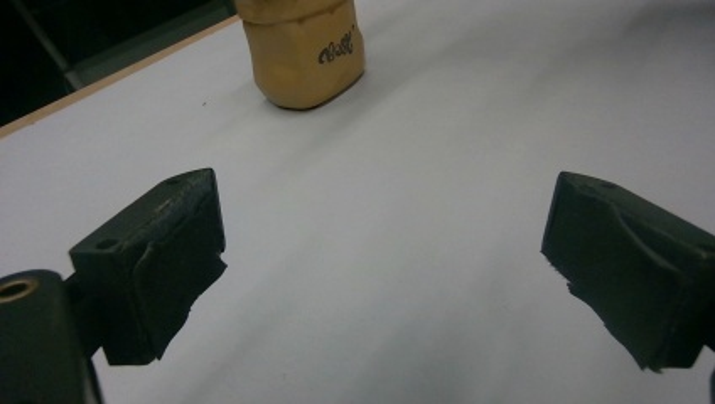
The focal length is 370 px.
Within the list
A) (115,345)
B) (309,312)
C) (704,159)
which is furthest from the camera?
(704,159)

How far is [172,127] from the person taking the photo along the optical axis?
0.925 feet

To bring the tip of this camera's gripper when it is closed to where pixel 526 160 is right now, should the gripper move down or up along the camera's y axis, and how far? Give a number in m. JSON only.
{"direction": "up", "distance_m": 0.023}

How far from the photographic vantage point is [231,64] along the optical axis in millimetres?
349

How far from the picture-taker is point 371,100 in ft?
0.840

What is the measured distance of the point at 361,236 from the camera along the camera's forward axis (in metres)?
0.170

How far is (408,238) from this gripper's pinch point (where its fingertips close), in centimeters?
5.7

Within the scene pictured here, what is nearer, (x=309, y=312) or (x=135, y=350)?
(x=135, y=350)

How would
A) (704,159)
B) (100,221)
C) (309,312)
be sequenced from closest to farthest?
(309,312), (704,159), (100,221)

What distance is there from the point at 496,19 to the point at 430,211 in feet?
0.774

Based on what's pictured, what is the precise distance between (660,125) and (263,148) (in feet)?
0.735

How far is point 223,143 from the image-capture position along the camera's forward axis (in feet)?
0.820

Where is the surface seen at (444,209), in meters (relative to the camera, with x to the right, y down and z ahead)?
(0.041, 0.003, 0.174)

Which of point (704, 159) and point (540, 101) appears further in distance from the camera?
point (540, 101)

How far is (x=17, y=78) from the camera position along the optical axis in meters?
1.236

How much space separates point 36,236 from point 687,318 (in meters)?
0.287

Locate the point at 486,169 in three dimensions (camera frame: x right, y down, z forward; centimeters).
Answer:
(6.6, -1.7, 18.8)

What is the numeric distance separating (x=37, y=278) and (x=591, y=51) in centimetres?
31.4

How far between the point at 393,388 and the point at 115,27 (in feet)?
5.939

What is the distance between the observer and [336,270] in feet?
0.523

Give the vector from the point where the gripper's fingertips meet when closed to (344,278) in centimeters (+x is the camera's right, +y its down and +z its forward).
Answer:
(-1.5, 3.0, 4.4)

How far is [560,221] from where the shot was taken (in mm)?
89

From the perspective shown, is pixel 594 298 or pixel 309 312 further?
pixel 309 312

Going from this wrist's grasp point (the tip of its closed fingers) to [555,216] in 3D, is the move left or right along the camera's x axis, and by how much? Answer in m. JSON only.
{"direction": "right", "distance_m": 0.039}

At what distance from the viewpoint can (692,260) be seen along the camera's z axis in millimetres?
60

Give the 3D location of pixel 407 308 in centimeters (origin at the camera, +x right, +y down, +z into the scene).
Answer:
(1.9, 4.1, 14.0)

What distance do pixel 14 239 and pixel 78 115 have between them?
164 millimetres
